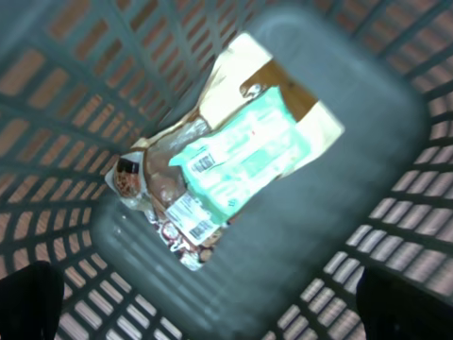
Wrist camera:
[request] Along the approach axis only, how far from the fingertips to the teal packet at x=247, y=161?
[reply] 19.4 centimetres.
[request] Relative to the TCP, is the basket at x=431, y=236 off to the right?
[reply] Yes.
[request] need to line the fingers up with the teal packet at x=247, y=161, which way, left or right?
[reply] Right.
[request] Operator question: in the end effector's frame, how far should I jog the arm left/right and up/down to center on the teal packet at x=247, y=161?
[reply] Right by 3.9 centimetres / down by 4.7 centimetres.
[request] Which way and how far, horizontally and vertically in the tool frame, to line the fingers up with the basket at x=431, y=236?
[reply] Right by 17.1 centimetres / down by 7.3 centimetres.
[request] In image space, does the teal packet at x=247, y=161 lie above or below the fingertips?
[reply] Above.
